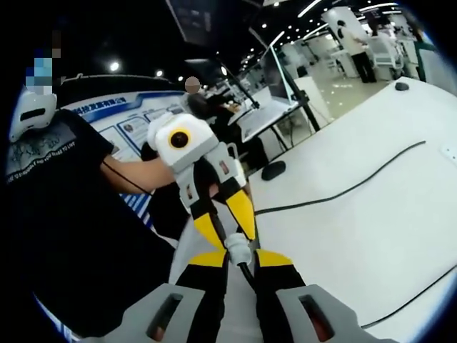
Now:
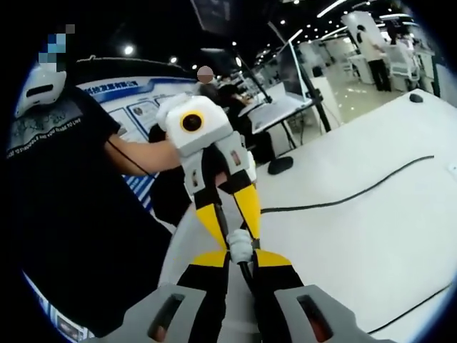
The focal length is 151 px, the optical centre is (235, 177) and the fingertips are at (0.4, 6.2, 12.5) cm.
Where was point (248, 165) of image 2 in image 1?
[236, 172]
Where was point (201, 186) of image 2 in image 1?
[195, 198]
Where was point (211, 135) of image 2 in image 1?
[199, 149]
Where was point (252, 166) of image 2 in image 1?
[240, 173]
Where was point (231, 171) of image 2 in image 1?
[221, 180]
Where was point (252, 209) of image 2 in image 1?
[245, 213]
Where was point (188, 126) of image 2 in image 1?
[176, 143]
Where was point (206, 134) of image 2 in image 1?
[194, 149]
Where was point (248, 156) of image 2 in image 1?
[235, 164]
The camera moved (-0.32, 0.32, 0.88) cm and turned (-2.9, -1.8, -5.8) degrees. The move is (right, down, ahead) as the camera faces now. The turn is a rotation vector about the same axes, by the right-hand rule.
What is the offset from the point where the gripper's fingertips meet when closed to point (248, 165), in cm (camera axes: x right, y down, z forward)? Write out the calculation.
In image 1: (236, 172)
Lens distortion: small
Corrected for the turn = (236, 172) rotated by (2.9, 1.8, 5.8) degrees = (242, 165)
Shift in x = 242 - 248 = -6 px, too small to triangulate
Depth ~ 15.9 cm
Right of the camera = (x - centre x) * depth / focal length = (248 - 235) * 15.9 / 151 = 1.4 cm
Down from the camera = (y - centre y) * depth / focal length = (165 - 177) * 15.9 / 151 = -1.3 cm
From the fingertips = (right, down, depth) - fingertips = (1.4, -1.3, 15.9) - (0.4, 6.2, 12.5) = (1.0, -7.5, 3.4) cm
Between the fingers? no
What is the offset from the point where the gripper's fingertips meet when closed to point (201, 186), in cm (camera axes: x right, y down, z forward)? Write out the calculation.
In image 1: (195, 198)
Lens distortion: small
Corrected for the turn = (195, 198) rotated by (2.9, 1.8, 5.8) degrees = (199, 186)
Shift in x = 199 - 201 = -2 px, too small to triangulate
Depth ~ 16.1 cm
Right of the camera = (x - centre x) * depth / focal length = (201 - 235) * 16.1 / 151 = -3.6 cm
Down from the camera = (y - centre y) * depth / focal length = (186 - 177) * 16.1 / 151 = 1.0 cm
From the fingertips = (right, down, depth) - fingertips = (-3.6, 1.0, 16.1) - (0.4, 6.2, 12.5) = (-4.0, -5.2, 3.6) cm
Between the fingers? no
